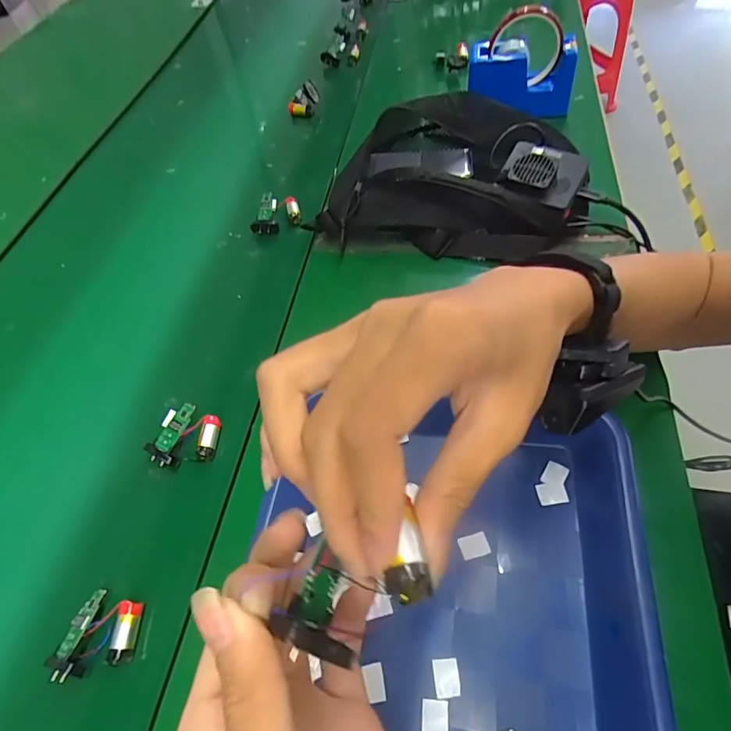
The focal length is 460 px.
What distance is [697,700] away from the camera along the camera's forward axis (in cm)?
32.5

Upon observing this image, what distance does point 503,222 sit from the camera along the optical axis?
1.528ft

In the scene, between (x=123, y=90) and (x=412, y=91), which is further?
(x=123, y=90)

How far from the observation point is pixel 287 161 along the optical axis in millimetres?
674

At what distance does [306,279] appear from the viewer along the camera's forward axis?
548 millimetres

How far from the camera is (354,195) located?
493 millimetres

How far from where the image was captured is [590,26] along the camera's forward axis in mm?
1811

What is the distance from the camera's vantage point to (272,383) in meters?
0.159

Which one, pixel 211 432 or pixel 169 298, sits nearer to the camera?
pixel 211 432

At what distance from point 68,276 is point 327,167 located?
1.180ft

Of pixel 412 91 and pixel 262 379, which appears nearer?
pixel 262 379

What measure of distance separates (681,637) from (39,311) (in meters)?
0.688

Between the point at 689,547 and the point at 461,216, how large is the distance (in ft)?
1.178

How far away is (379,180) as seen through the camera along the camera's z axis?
1.585 feet

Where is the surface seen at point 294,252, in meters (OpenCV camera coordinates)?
(-0.084, -0.133, 0.540)

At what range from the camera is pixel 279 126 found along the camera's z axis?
68.2 cm

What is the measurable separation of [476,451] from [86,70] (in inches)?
62.37

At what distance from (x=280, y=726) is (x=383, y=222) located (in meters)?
0.463

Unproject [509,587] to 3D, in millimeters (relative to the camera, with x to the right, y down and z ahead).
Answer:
(97, 149, 307)

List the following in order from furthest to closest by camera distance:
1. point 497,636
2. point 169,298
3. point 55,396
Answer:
point 169,298 → point 55,396 → point 497,636

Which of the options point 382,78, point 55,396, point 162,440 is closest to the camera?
point 162,440

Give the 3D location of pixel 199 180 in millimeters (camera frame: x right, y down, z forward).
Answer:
(-292, -325, 806)

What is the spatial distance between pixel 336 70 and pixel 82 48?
87.3 centimetres
